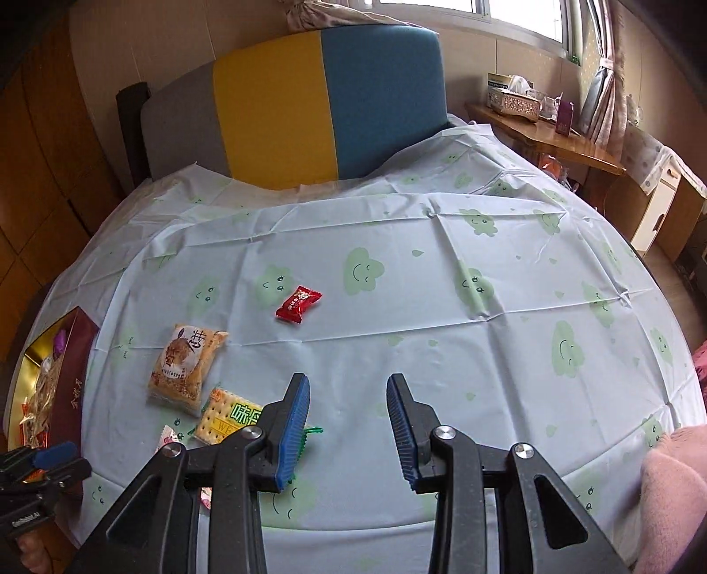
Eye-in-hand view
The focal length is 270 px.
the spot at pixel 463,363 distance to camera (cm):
21.8
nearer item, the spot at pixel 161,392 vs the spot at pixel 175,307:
spot at pixel 161,392
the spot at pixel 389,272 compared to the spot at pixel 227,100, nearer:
spot at pixel 389,272
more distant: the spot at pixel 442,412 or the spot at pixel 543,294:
spot at pixel 543,294
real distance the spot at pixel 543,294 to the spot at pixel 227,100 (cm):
98.5
